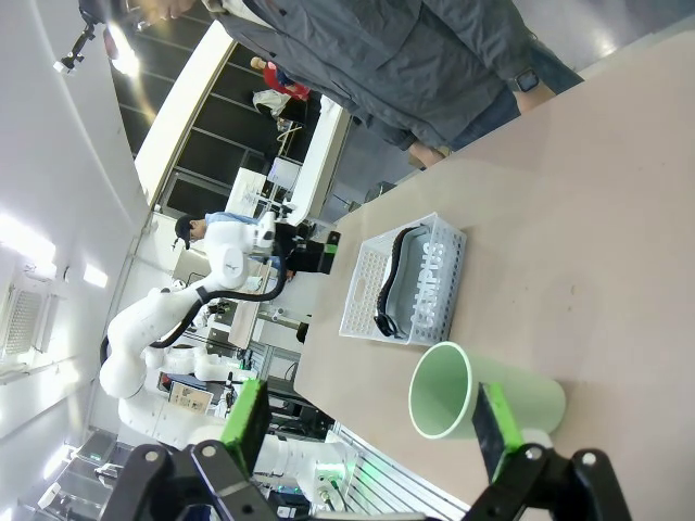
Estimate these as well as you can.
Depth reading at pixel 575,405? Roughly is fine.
The camera is separated from pixel 575,405 by 374 millimeters.
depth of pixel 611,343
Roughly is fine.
Pixel 611,343 sits 347 millimeters from the camera.
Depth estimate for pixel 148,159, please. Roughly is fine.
The distance between the camera and pixel 148,159 comes out to 5095 millimeters.
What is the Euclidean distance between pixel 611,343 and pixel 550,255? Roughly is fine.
Going straight from pixel 611,343 to pixel 550,255 covers 165 millimeters.
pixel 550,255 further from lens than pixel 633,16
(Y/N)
N
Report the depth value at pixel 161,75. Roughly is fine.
From where the picture was taken, pixel 161,75 is about 4750 millimeters away.
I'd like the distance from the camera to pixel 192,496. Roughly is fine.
Seen from the camera, pixel 192,496 lies at a depth of 86 millimeters.
